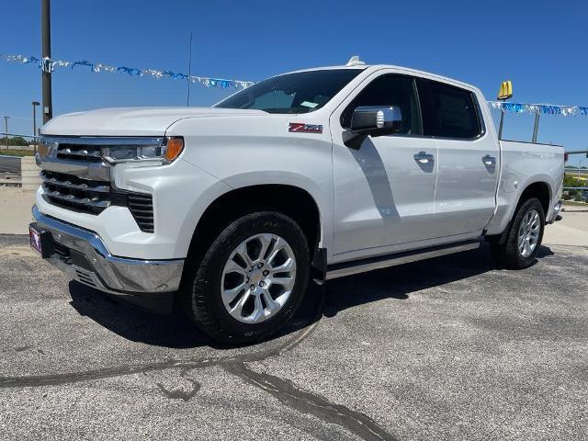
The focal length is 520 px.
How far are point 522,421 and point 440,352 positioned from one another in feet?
2.77

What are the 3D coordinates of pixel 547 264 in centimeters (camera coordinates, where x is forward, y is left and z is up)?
(647, -315, -54)

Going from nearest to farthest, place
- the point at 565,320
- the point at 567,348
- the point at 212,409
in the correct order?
the point at 212,409
the point at 567,348
the point at 565,320

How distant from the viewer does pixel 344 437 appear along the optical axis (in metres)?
2.38

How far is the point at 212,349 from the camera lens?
129 inches

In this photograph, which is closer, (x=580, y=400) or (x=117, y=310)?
(x=580, y=400)

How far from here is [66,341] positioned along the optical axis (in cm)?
331

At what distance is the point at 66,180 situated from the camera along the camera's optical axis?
3.30m

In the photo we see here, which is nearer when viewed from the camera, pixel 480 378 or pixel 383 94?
pixel 480 378

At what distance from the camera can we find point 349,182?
12.0 feet

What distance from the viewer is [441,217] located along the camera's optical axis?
177 inches

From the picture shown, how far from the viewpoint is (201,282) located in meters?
3.02

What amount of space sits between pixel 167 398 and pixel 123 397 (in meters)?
0.22

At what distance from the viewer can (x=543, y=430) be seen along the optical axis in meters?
2.52

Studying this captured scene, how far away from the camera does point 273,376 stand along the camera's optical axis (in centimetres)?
294

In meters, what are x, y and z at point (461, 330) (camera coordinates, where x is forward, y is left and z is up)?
(3.84, -1.24, -0.81)

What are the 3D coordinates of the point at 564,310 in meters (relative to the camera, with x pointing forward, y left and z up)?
(4.53, -2.36, -0.78)

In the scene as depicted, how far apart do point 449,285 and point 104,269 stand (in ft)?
11.4

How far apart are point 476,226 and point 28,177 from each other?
9197 millimetres

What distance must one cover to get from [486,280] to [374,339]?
2.34m

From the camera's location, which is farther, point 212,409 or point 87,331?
point 87,331

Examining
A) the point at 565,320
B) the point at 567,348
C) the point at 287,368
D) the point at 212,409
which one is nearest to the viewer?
the point at 212,409

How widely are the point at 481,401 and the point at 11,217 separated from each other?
7.47 meters
